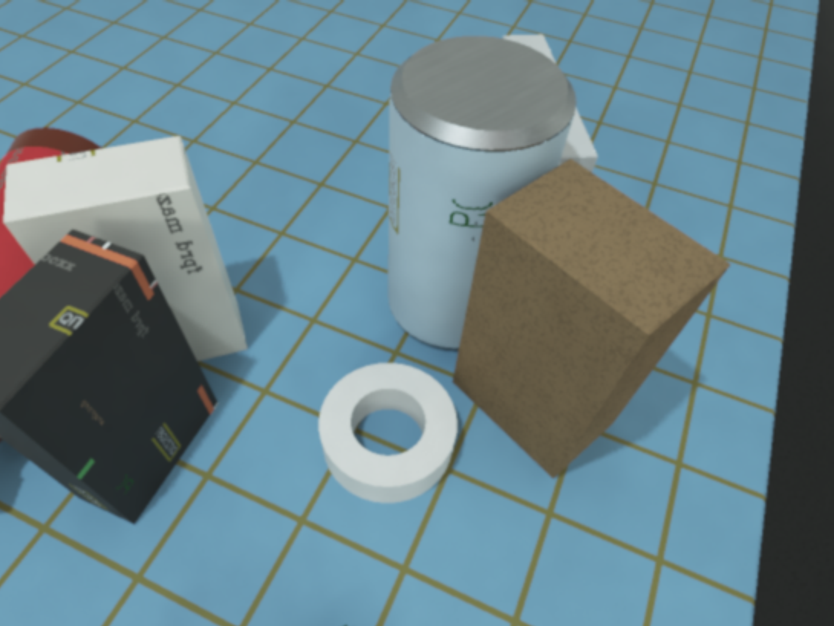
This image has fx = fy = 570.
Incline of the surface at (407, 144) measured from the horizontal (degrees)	90 degrees
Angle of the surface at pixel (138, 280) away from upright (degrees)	0 degrees
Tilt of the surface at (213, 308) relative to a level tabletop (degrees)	90 degrees
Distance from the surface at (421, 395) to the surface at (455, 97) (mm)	118 millimetres
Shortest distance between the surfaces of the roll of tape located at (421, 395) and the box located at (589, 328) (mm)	14 millimetres
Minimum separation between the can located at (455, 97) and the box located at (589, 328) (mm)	4 millimetres
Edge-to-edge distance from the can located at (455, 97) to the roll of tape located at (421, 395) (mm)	25 millimetres
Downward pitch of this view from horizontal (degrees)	52 degrees
